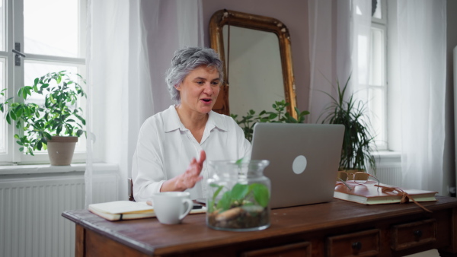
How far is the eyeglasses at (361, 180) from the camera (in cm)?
207.7
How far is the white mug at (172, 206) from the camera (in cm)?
121.0
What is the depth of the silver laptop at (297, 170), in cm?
146.5
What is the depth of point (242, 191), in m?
1.148
